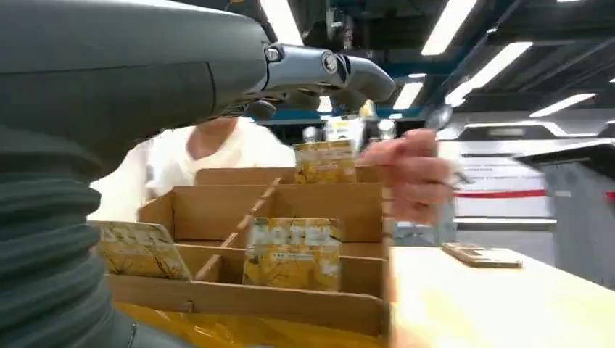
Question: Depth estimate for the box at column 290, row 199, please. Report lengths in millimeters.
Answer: Looks like 271 mm.

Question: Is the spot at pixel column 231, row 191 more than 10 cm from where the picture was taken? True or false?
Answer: true

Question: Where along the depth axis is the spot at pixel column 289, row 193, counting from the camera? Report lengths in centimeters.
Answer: Maybe 27.0 cm.

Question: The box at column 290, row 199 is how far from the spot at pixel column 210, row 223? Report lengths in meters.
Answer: Straight line: 0.080 m.

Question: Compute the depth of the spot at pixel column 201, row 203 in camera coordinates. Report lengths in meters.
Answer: About 0.289 m from the camera.

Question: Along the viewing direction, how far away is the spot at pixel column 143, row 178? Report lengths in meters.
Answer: It's roughly 0.720 m from the lens.

